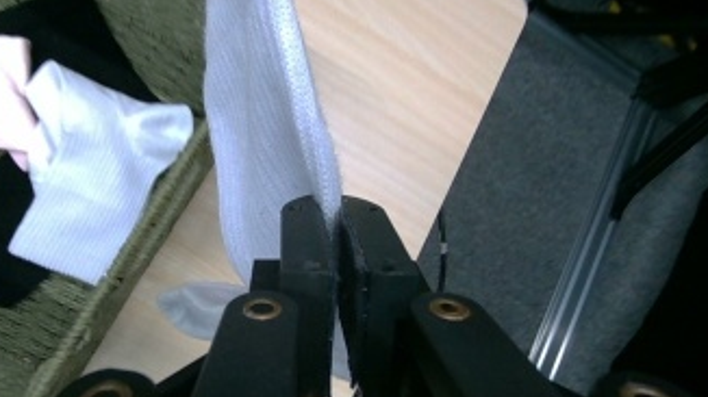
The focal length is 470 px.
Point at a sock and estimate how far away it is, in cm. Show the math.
Location: (111, 139)
Opposite edges: (56, 270), (116, 91)
Size in pixels = √((116 − 56)² + (270 − 91)²) = 189 px
Physical size ≈ 12.8 cm
Depth = focal length × physical size / size in pixels = 470 × 12.8 / 189 = 31.8 cm
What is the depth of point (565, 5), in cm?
119.6
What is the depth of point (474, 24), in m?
0.428
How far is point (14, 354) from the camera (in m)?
0.316
